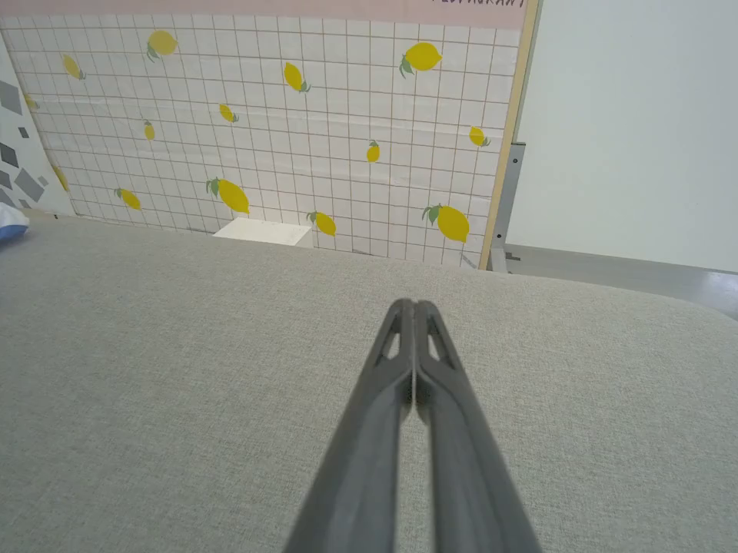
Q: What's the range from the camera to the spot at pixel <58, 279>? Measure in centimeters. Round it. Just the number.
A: 40
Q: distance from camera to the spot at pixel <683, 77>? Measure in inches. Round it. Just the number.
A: 30
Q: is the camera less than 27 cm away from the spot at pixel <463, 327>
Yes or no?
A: no
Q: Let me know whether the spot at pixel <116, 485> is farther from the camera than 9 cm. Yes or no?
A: yes
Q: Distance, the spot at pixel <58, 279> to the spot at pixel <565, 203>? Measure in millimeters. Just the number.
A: 1044
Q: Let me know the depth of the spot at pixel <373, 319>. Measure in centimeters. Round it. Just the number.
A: 35
